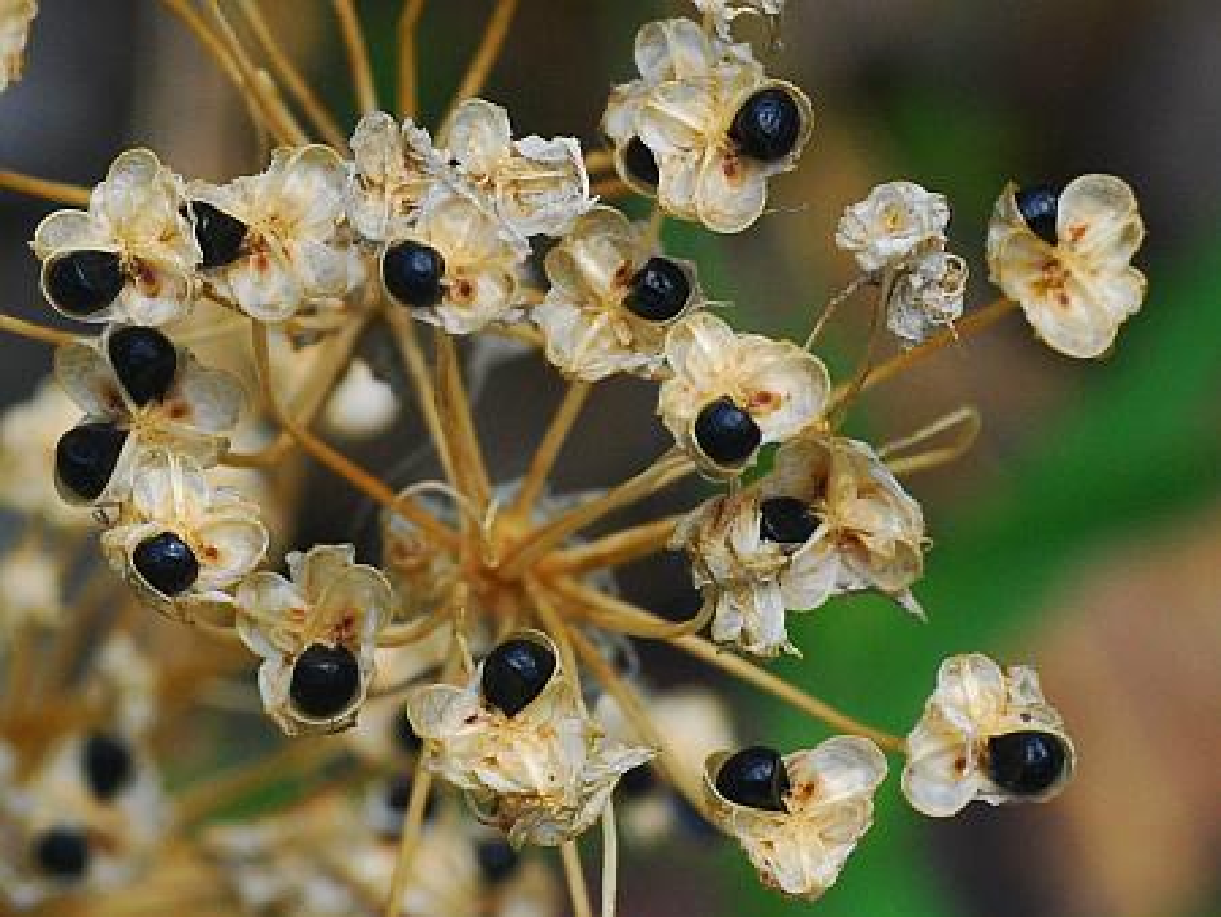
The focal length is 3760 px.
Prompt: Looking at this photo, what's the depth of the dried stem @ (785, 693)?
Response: 16.5 cm.

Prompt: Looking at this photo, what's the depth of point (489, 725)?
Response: 15.7 cm.

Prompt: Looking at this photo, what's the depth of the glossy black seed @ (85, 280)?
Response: 15.8 cm.

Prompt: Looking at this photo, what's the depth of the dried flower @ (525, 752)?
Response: 15.6 cm.

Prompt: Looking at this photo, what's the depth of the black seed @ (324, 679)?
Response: 15.8 cm.

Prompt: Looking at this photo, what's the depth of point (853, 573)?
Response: 16.0 cm.

